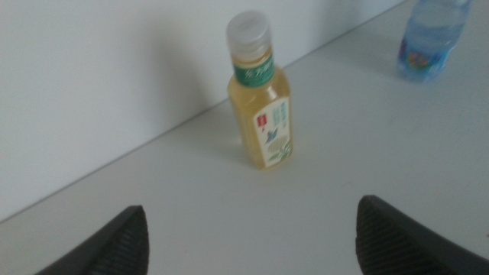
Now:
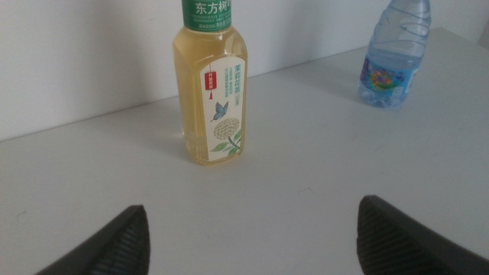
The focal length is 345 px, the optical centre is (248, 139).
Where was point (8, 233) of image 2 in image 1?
hidden
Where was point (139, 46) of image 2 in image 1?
[193, 73]
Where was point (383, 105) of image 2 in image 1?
[419, 81]
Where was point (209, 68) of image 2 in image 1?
[260, 113]
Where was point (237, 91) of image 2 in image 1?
[283, 119]
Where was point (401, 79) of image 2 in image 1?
[437, 58]
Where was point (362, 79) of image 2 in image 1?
[400, 57]
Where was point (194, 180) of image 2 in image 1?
[259, 184]
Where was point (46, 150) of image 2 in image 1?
[140, 169]
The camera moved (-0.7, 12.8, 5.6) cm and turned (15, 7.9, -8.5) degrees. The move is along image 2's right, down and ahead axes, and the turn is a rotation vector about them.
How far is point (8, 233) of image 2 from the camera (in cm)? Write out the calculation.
In image 1: hidden, so can't triangulate
Depth by eye ≈ 31.5 cm
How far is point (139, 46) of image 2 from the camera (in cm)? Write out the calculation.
In image 1: (193, 73)
Lens distortion: small
With the camera's turn undone = (193, 73) rotated by (-15, -7.9, 8.5) degrees = (148, 152)
Parallax in y = 152 - 46 = 106 px
Pixels from centre = 152 - 139 = 13 px
Depth = (focal length · move down - pixels from centre · move ahead) / parallax = (345 · 12.8 - 13 · 5.6) / 106 = (4416 - 72.8) / 106 = 4343.2 / 106 = 41.0 cm
